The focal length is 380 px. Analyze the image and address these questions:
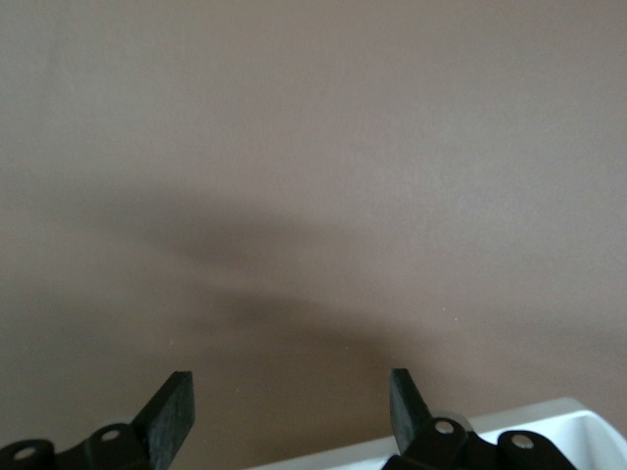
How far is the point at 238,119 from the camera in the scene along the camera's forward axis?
270mm

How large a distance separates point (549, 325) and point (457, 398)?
0.09 meters

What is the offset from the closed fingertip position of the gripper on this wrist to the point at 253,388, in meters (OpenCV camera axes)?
(-0.039, 0.053, 0.129)

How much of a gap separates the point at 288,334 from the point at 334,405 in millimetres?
67

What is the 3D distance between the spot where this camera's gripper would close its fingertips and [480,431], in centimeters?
12.1

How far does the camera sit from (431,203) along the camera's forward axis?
0.27m

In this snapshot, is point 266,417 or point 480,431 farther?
point 266,417

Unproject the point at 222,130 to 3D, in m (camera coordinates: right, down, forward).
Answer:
(-0.067, -0.078, 0.271)

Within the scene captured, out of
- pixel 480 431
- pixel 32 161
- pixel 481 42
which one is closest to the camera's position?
pixel 480 431

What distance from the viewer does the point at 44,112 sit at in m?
0.28

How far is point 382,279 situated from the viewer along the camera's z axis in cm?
27.8

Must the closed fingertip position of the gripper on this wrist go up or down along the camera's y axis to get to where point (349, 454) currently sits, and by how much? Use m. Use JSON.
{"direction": "down", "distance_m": 0.054}

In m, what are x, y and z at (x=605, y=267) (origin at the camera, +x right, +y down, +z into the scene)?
(0.207, 0.020, 0.269)

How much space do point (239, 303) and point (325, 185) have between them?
10.9 centimetres

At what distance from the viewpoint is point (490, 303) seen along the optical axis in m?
0.28

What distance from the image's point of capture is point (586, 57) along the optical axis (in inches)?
9.98

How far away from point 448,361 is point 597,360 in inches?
4.27

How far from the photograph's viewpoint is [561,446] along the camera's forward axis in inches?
7.74

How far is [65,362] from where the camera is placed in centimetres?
29.8

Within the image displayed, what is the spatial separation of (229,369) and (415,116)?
9.16 inches

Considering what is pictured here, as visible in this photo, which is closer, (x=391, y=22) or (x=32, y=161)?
(x=391, y=22)

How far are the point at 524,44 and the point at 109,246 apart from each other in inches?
12.95

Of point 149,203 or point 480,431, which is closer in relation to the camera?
point 480,431

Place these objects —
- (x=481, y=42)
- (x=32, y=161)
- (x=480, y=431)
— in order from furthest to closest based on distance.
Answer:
1. (x=32, y=161)
2. (x=481, y=42)
3. (x=480, y=431)

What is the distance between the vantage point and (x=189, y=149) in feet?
0.90

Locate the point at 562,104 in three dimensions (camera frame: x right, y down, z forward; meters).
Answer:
(0.169, -0.093, 0.258)

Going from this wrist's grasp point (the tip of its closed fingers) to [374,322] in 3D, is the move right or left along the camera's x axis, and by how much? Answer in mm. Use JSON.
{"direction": "right", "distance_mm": 54}
